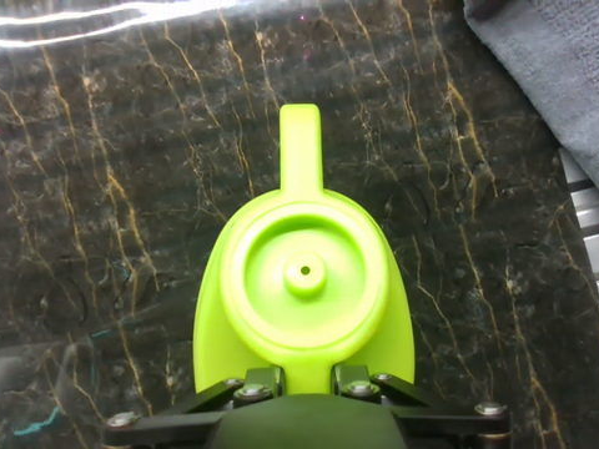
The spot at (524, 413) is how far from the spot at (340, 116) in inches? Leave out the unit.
11.6

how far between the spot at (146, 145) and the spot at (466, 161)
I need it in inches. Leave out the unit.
10.6

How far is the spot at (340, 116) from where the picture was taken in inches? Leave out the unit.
18.7

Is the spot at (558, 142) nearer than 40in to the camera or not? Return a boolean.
true

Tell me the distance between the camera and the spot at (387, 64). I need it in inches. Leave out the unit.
18.8

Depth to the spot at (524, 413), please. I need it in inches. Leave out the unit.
18.7

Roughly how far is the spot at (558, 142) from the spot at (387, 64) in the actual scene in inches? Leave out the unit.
6.3

